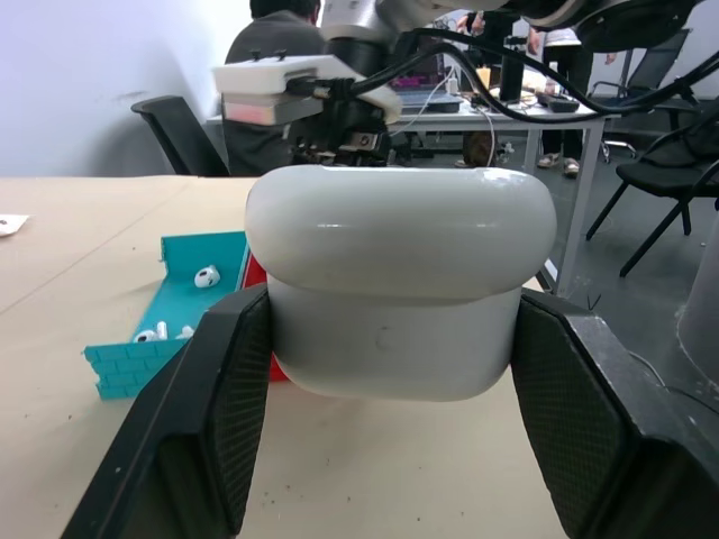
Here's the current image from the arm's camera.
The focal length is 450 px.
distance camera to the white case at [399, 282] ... 7.6 cm
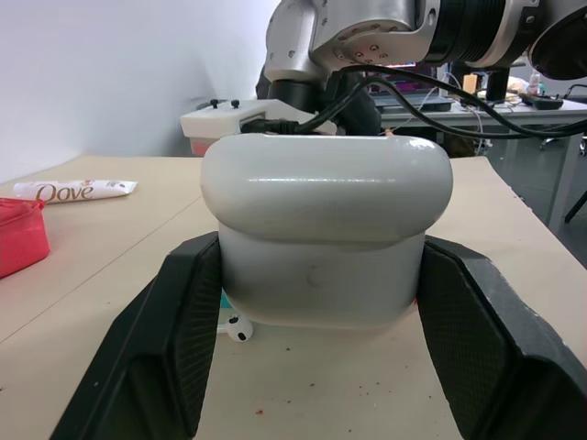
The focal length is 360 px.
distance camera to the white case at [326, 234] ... 7.8 cm
